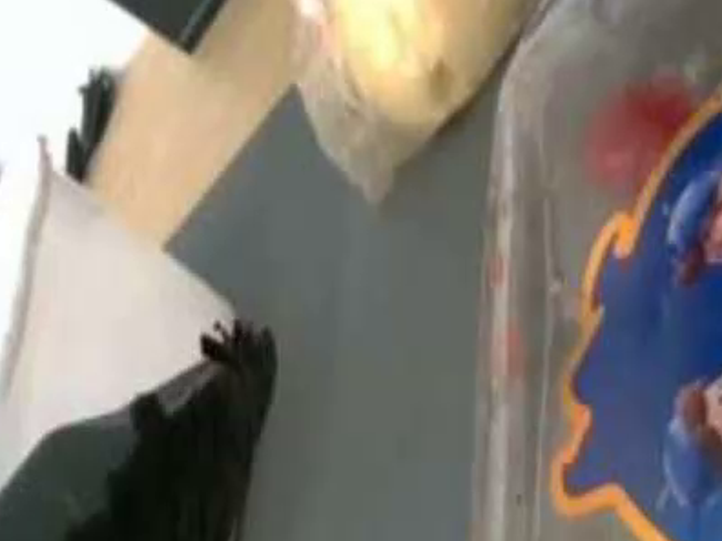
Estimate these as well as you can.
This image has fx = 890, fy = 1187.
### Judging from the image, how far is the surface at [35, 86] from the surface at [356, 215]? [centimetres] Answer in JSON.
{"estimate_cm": 70.3}

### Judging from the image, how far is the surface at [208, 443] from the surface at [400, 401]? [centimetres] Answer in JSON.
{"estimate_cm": 16.5}

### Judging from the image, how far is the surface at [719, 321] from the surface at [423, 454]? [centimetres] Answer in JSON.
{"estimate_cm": 13.3}

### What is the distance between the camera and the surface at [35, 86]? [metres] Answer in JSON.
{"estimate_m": 0.963}

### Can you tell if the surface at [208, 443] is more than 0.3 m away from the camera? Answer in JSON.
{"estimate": false}

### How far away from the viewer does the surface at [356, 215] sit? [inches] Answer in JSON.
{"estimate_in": 13.3}

